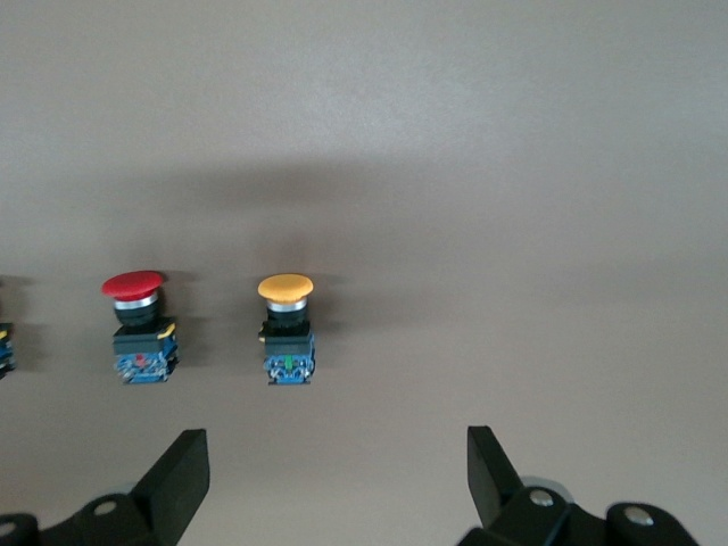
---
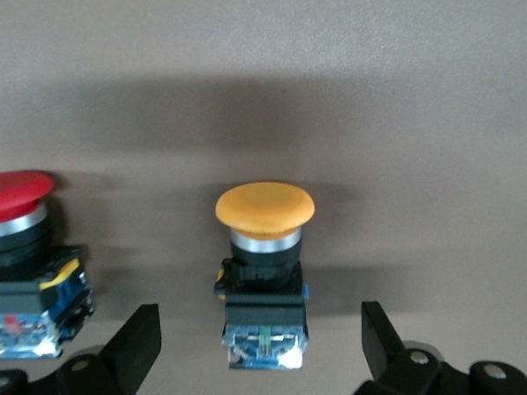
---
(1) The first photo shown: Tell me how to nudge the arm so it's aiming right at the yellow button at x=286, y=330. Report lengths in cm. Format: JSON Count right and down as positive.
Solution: {"right_cm": -4.7, "down_cm": -0.1}
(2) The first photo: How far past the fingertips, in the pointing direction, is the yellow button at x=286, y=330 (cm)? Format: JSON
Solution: {"value_cm": 16.0}
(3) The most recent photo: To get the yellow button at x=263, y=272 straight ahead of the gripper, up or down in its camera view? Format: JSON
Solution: {"value": "up"}
